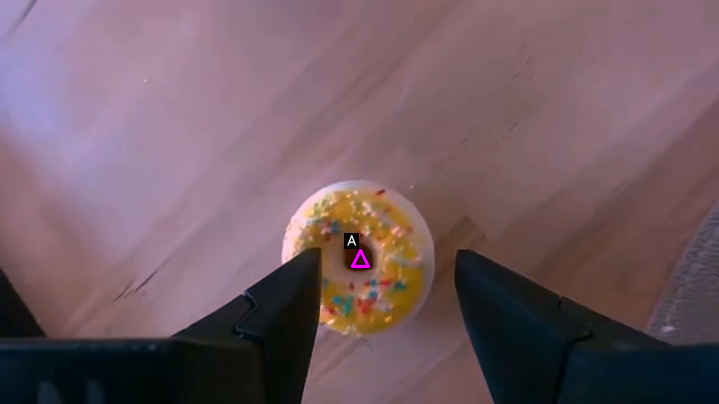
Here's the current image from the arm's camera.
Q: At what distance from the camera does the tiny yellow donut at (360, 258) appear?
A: I'd estimate 108 mm.
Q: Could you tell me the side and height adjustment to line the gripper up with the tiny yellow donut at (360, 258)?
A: Roughly 11 mm left and 3 mm up.
